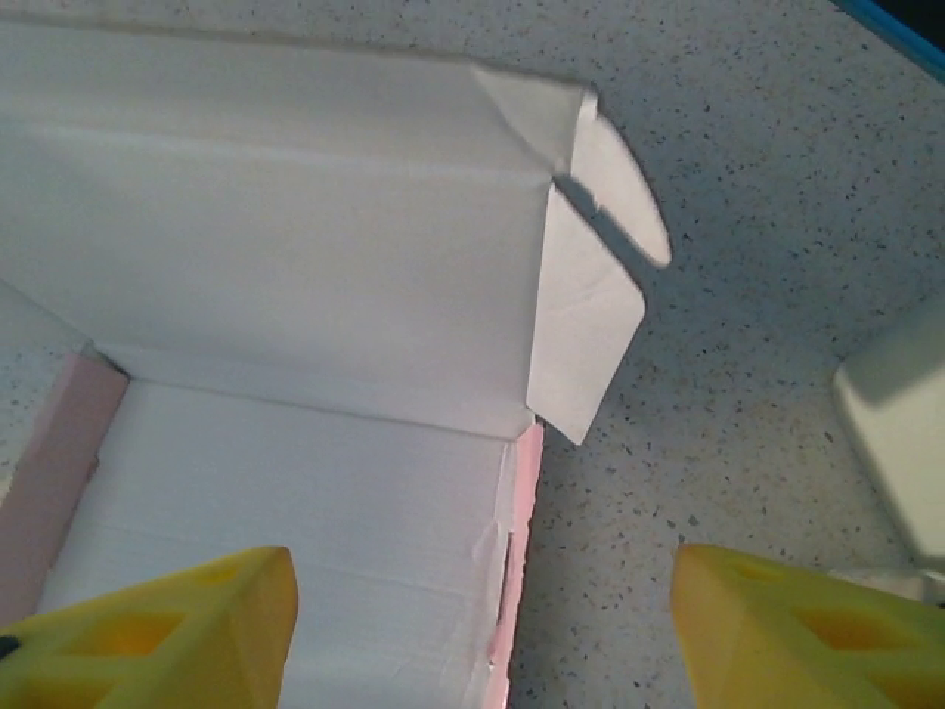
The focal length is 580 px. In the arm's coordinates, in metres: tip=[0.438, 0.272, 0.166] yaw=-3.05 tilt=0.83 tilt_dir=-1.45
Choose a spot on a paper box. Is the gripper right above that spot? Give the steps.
Paper box: at (343, 281)
Where the gripper would land: (497, 580)
Error right in the picture ≈ -0.038 m
Error up in the picture ≈ 0.075 m
Picture right, in the arm's axes = (cos(yaw), sin(yaw)) = (cos(-3.05), sin(-3.05)) = (-0.996, -0.091)
Picture up, in the arm's axes = (-sin(yaw), cos(yaw)) = (0.091, -0.996)
Move = error right · picture right + error up · picture up = -0.038 · (-0.996, -0.091) + 0.075 · (0.091, -0.996) = (0.045, -0.071) m
Target = tip + move = (0.438, 0.272) + (0.045, -0.071) = (0.483, 0.201) m
Length of the move = √(0.045² + (-0.071)²) = 0.084 m
Lined up (within 0.02 m)? 0.084 ≥ 0.02, so no
